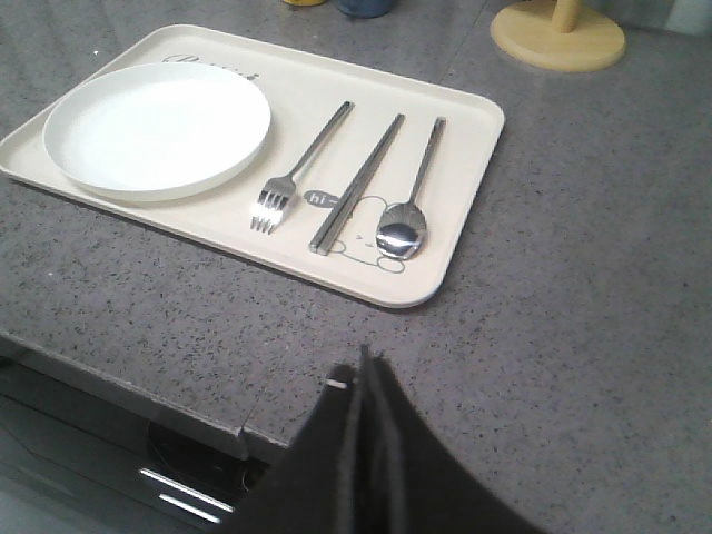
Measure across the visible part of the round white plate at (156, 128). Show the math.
Physical size ≈ 18.2 cm
Opposite edges: (43, 132), (267, 132)
Size in the image = 267 − 43 = 224 px
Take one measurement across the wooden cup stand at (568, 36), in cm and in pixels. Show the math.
Physical size ≈ 14.5 cm
Opposite edges: (492, 36), (624, 36)
Size in the image = 624 − 492 = 132 px
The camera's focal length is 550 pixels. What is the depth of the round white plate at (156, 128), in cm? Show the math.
Depth = focal length × physical size ÷ size in the image = 550 × 18.2 ÷ 224 = 44.7 cm
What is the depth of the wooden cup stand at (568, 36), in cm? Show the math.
Depth = focal length × physical size ÷ size in the image = 550 × 14.5 ÷ 132 = 60.4 cm
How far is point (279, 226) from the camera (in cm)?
41.8
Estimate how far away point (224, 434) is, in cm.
30.8
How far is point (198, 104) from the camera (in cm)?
51.2
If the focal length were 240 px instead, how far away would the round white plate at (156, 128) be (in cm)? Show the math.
Depth = focal length × physical size ÷ size in the image = 240 × 18.2 ÷ 224 = 19.5 cm
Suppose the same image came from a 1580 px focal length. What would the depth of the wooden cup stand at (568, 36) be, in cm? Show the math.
Depth = focal length × physical size ÷ size in the image = 1580 × 14.5 ÷ 132 = 173.6 cm
